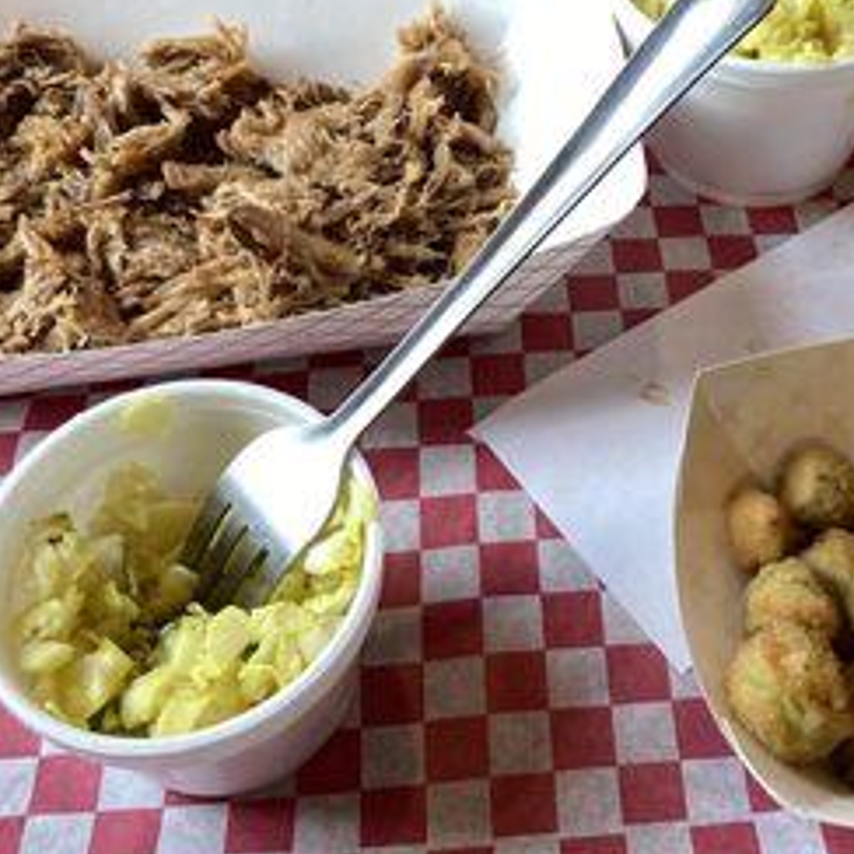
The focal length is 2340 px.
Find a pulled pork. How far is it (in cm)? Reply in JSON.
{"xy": [166, 194], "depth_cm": 52.4}
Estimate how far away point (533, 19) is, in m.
0.560
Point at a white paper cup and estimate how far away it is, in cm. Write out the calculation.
Pixel: (176, 470)
Edge pixels: (78, 418), (264, 785)
Apparent size = sqrt((264 - 78)**2 + (785 - 418)**2) = 411 px
Real size ~ 7.6 cm
Depth = focal length * real size / apparent size = 2340 * 7.6 / 411 = 43.3 cm
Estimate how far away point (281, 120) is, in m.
0.540
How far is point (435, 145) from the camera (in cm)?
53.1
